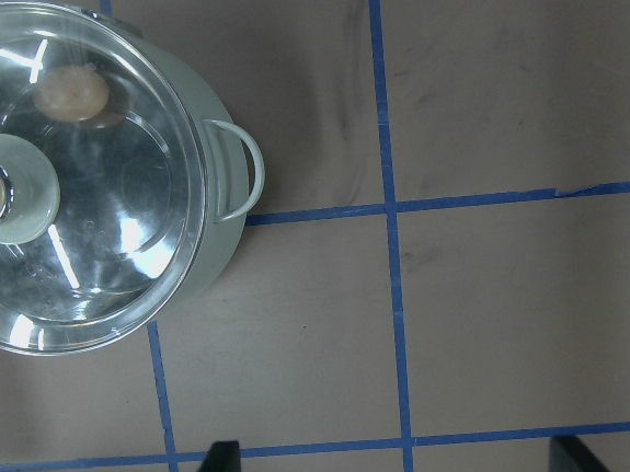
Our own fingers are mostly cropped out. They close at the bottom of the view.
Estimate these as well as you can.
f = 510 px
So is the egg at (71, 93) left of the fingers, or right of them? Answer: left
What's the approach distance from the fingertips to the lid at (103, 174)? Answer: 28.3 centimetres
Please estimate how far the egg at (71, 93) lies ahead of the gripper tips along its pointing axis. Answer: 25.3 centimetres
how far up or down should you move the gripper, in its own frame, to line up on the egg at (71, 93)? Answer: 16.9 centimetres up
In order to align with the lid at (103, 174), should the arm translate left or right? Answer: left
